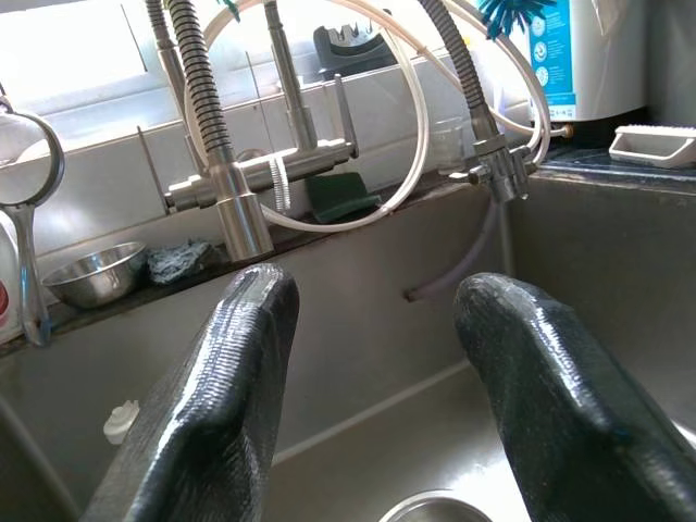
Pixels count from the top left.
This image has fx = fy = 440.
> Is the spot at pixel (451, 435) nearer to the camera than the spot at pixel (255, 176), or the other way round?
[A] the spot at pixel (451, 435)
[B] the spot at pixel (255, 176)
B
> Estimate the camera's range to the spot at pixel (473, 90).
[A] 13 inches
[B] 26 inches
A
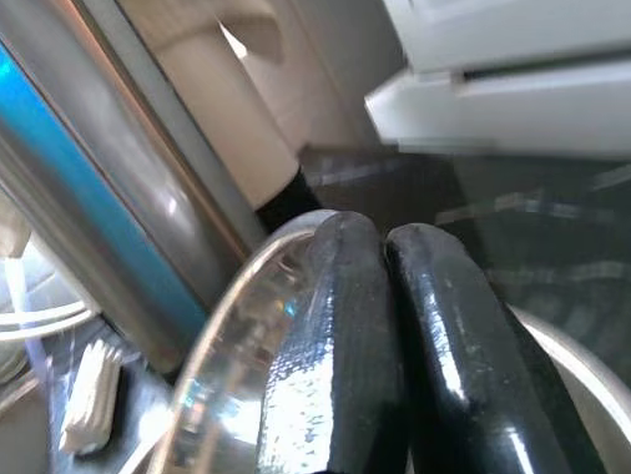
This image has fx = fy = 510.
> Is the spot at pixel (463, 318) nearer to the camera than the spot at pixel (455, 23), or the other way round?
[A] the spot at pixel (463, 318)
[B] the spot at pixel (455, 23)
A
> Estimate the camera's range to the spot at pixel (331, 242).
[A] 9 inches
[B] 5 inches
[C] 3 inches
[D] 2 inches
C
